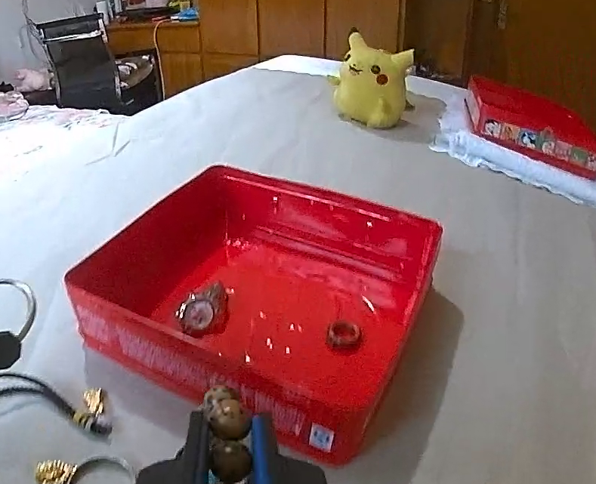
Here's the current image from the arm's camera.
Measured in 3D, the distance from the watch at 201,309 to the open red tin box at 409,242 is 8.0 inches.
The Pikachu plush at 375,82 is at a depth of 29.0 inches.
The camera is separated from the watch at 201,309 by 14.8 inches.
Measured from the camera, the open red tin box at 409,242 is 17.0 inches away.
